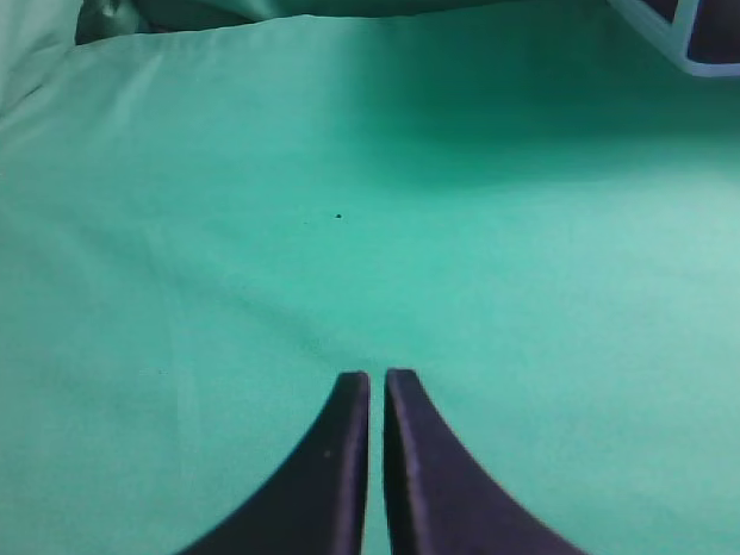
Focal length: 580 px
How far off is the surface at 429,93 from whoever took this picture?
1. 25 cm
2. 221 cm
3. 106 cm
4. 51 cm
4
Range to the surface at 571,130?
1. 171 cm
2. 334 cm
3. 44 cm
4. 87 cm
3
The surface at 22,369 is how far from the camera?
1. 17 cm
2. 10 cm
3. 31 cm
3
